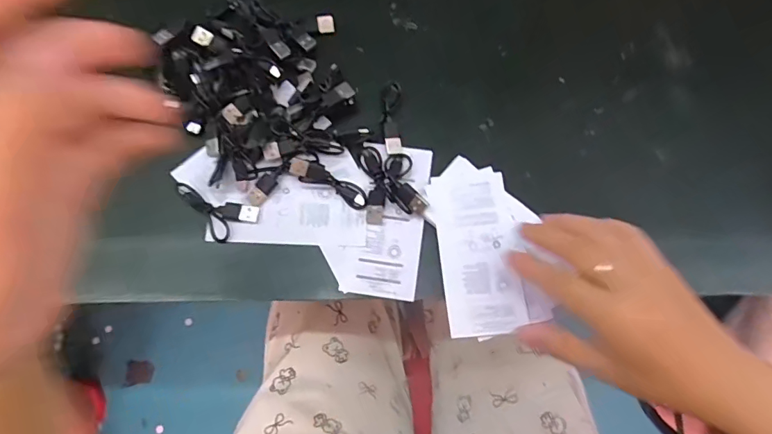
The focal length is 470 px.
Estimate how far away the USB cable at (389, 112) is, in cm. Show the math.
Edges: (390, 82), (392, 154)
Real size ≈ 5.8 cm
Size in the image = sqrt((392 - 390)^2 + (154 - 82)^2) = 72 px
Distance = focal length * real size / size in the image = 470 * 5.8 / 72 = 37.9 cm
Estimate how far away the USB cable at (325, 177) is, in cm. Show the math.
Edges: (289, 162), (367, 201)
Real size ≈ 6.6 cm
Size in the image = sqrt((367 - 289)^2 + (201 - 162)^2) = 87 px
Distance = focal length * real size / size in the image = 470 * 6.6 / 87 = 35.7 cm
